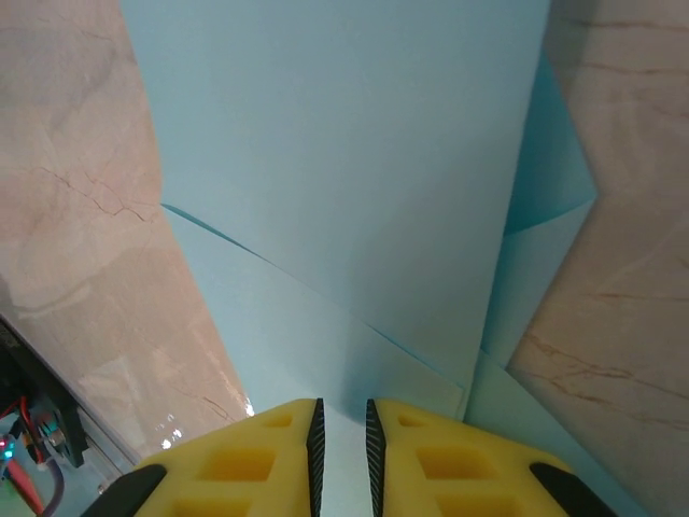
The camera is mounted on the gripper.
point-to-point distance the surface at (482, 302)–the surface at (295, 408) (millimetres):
41
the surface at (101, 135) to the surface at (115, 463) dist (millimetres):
231
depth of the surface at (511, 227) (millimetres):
63
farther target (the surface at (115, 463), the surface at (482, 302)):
surface at (115, 463)
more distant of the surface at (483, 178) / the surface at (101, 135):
surface at (101, 135)
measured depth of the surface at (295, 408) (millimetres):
82
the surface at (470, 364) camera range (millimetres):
75
